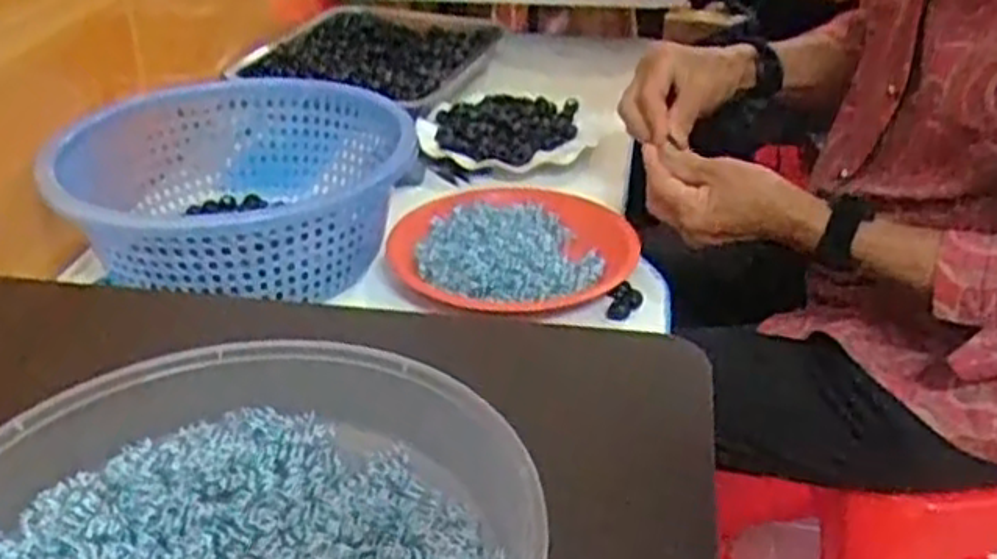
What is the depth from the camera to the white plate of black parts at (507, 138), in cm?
97.5
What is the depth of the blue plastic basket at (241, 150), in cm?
77.6
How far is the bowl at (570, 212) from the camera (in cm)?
77.0
